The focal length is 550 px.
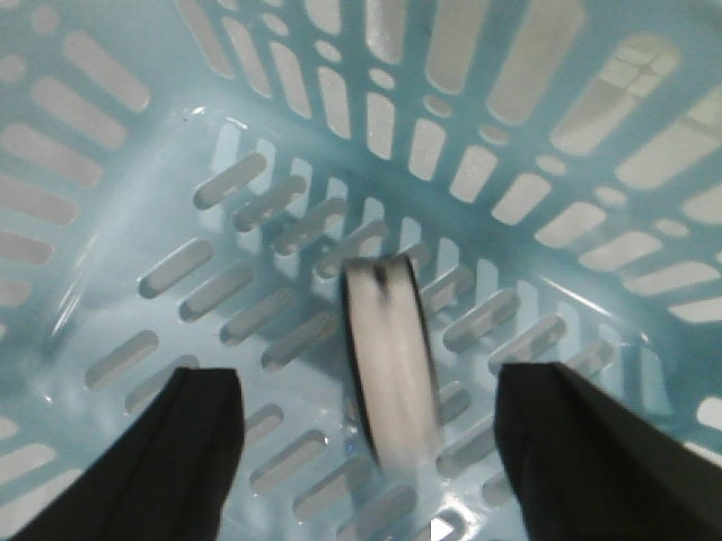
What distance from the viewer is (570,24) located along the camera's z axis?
0.111m

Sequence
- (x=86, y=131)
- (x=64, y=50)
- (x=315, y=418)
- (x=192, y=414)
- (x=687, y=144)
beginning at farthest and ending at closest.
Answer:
(x=315, y=418) → (x=86, y=131) → (x=64, y=50) → (x=687, y=144) → (x=192, y=414)

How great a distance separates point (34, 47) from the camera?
181mm

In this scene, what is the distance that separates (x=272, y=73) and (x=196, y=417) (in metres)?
0.154

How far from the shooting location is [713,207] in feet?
0.466

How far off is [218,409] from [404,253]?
0.163m

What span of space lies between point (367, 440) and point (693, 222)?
0.148m

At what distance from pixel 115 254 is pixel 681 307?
23.7cm

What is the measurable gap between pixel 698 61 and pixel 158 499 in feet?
0.380

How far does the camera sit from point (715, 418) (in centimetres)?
20.4

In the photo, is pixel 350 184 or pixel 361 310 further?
pixel 350 184

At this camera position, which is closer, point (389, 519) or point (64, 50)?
point (64, 50)

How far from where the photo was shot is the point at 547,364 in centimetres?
10.7

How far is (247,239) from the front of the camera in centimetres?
25.5

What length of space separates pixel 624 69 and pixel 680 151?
28 millimetres

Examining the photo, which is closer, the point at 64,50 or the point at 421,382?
the point at 64,50

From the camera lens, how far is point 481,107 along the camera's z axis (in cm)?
15.7

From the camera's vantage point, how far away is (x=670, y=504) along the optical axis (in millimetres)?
68

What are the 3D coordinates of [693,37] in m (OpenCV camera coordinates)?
(0.059, -0.039, 0.099)

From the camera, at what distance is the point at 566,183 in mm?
170

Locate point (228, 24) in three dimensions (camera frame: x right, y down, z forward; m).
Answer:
(-0.044, -0.080, 0.192)

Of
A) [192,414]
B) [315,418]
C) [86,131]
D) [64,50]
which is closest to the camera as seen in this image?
[192,414]

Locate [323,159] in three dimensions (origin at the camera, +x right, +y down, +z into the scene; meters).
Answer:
(-0.016, -0.045, 0.256)
